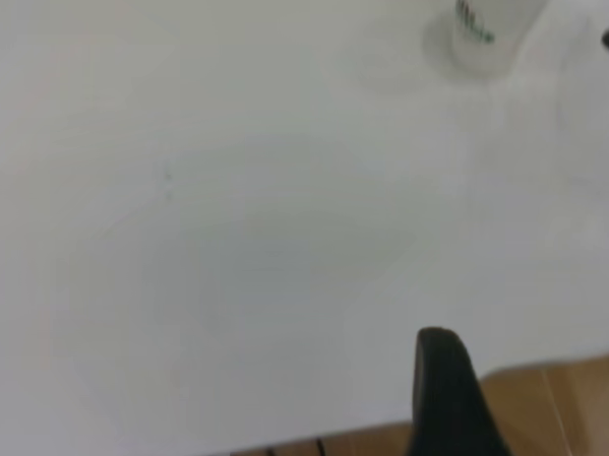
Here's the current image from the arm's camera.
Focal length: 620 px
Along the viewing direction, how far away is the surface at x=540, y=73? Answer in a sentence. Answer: The photo places the surface at x=540, y=73 at a depth of 56.9 cm.
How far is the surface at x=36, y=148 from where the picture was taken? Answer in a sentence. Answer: The z-distance from the camera to the surface at x=36, y=148 is 54.8 cm.
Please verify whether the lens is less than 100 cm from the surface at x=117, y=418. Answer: Yep.
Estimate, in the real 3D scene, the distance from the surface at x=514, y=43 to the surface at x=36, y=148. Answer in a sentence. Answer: Measured point to point, the surface at x=514, y=43 and the surface at x=36, y=148 are 41.6 cm apart.
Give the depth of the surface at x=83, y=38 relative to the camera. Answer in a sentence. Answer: Measured from the camera, the surface at x=83, y=38 is 59.6 cm away.
